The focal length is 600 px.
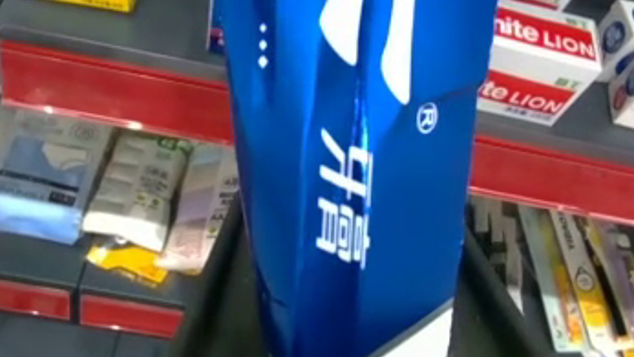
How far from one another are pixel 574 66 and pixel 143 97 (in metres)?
0.254

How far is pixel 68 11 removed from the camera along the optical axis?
365 millimetres

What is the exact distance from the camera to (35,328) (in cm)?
99.5

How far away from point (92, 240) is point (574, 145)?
0.550 meters

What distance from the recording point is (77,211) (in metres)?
0.693

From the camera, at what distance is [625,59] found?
1.371 ft

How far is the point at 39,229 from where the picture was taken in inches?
27.27

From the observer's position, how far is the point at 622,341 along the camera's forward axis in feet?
2.569

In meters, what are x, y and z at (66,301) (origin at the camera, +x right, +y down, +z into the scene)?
(-0.301, 0.147, 0.689)

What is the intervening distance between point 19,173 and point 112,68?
41.9cm

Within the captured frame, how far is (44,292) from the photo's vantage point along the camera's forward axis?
68.4 centimetres

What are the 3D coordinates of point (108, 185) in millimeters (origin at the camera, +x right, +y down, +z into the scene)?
(-259, 11, 722)

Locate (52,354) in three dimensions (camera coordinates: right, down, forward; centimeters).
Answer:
(-45.5, 30.0, 97.8)

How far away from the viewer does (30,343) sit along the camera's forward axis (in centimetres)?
98.3

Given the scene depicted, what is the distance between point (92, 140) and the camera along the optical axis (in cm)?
74.5
